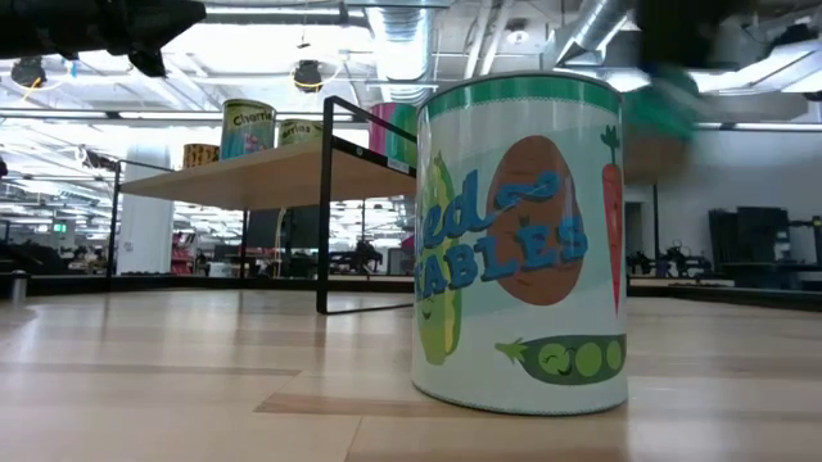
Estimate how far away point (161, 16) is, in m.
0.424
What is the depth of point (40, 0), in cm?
39.1
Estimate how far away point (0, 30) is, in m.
0.388
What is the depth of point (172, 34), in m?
0.447
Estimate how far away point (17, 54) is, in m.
0.411
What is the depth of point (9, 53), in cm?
40.6
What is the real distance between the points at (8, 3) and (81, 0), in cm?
10.9
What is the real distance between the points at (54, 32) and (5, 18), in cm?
3.6
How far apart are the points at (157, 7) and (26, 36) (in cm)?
11.9
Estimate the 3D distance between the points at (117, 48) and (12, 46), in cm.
8.5
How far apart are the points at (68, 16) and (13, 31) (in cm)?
5.0
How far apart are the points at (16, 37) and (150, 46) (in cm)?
10.9
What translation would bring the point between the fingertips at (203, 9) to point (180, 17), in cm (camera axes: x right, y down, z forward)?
-1.7, 1.5, -1.4
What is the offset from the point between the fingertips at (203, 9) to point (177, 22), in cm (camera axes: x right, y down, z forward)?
-2.0, 2.0, -1.3
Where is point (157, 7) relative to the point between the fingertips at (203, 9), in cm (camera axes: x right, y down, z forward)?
-3.6, 0.9, -2.2
